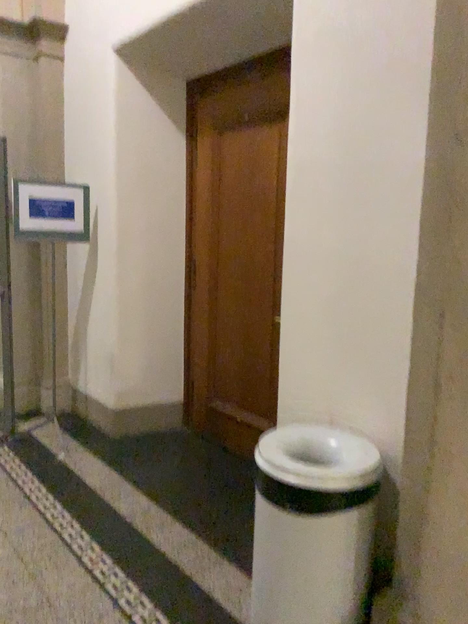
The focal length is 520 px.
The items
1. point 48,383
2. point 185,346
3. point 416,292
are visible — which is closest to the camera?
point 416,292

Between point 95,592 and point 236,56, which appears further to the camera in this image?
point 236,56

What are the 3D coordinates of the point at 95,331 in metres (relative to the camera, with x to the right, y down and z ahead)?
(-1.04, 0.20, 3.89)

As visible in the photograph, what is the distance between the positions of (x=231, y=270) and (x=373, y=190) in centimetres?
160

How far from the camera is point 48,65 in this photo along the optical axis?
394 cm

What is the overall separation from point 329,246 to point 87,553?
1824 mm

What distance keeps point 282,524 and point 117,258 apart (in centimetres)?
239

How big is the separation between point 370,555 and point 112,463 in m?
2.11

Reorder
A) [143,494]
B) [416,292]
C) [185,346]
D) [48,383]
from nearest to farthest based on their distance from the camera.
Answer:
[416,292] < [143,494] < [185,346] < [48,383]

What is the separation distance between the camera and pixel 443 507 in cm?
140

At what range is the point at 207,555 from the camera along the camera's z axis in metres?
2.47

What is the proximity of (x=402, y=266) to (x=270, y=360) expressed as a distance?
1.49 m

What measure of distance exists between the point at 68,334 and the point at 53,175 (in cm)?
127

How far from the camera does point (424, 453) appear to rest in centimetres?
156

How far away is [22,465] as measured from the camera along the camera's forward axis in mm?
3387

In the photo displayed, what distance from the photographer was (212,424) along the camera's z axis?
3.72m

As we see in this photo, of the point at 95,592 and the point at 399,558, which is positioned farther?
the point at 95,592

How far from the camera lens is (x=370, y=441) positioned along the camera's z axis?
2.01m

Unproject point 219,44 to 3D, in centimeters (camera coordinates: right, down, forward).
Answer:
(-8, -151, 298)

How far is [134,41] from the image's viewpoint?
319cm

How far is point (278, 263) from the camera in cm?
312

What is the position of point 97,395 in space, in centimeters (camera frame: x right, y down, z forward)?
(-103, 68, 394)

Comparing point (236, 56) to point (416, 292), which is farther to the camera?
point (236, 56)
